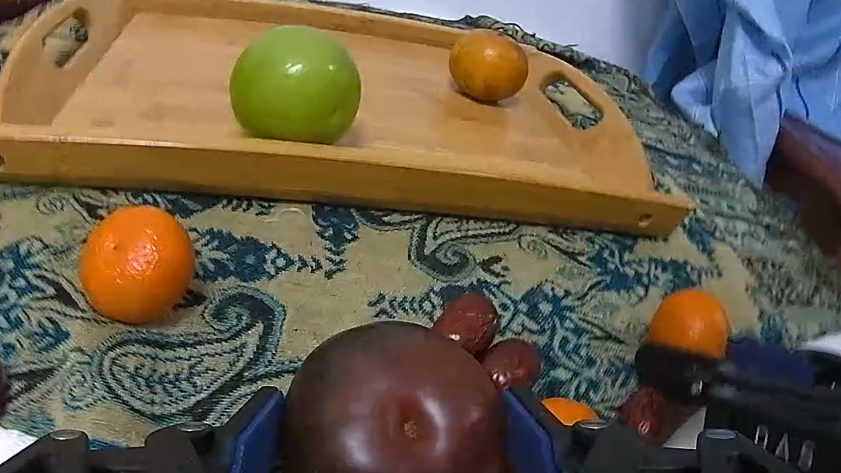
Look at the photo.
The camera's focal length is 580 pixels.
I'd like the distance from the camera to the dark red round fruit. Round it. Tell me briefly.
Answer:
Somewhere near 13 cm.
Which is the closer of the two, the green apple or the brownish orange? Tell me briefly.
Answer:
the green apple
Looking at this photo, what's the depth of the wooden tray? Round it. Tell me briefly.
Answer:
Looks like 24 cm.
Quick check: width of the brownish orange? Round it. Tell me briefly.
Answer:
About 5 cm, judging by the image.
